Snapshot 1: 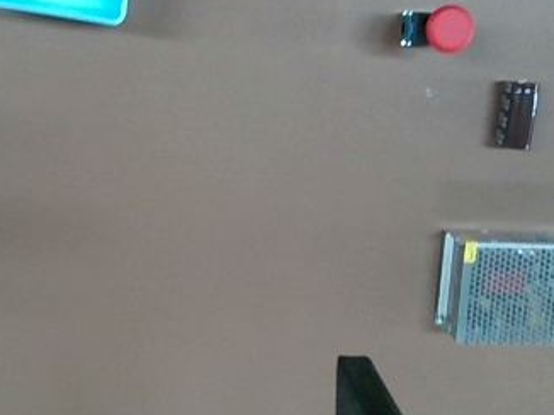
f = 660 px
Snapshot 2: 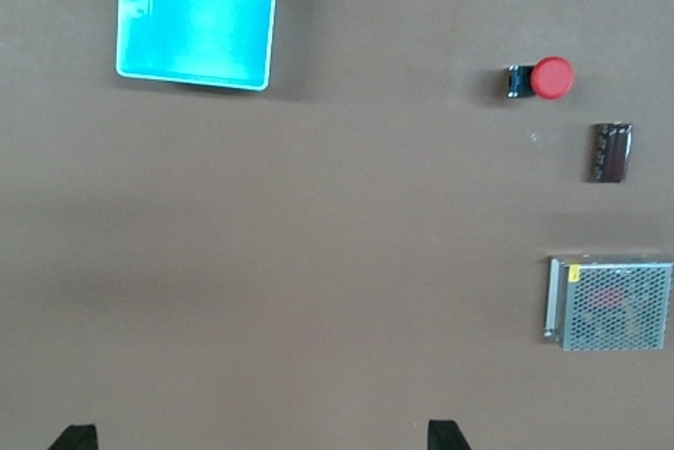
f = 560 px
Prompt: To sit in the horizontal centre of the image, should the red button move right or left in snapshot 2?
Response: left

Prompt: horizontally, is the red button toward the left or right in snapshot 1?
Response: right

